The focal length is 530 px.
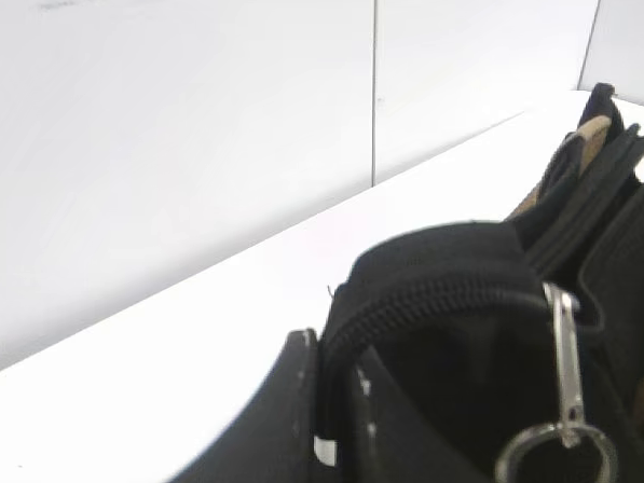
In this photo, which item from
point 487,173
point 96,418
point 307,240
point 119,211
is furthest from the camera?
point 487,173

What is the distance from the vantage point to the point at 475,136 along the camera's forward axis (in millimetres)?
648

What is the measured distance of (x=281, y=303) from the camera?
41.9cm

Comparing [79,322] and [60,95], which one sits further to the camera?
[79,322]

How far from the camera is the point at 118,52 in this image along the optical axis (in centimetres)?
35.1

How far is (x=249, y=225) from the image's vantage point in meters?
0.492

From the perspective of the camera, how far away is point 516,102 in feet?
2.226

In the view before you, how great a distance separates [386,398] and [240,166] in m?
0.386

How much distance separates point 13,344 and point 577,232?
384 millimetres

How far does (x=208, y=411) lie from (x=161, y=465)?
42 millimetres

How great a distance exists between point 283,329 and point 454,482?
335 mm

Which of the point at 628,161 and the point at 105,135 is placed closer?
the point at 628,161

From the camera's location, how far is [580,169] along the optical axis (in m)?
0.252

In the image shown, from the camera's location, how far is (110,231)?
40.6 cm

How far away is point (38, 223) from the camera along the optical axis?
0.369 metres

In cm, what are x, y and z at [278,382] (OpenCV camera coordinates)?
(-0.8, 2.5, 9.4)

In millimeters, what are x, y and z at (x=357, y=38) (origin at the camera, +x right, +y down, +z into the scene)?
(32, -181, 472)

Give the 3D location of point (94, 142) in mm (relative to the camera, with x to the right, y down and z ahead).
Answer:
(-158, -69, 368)

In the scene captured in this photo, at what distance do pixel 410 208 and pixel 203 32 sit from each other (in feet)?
0.830

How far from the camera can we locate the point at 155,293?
45.7cm

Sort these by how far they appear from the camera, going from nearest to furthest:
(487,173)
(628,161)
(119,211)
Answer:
(628,161)
(119,211)
(487,173)

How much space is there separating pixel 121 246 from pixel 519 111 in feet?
1.722

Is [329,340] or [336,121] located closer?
[329,340]
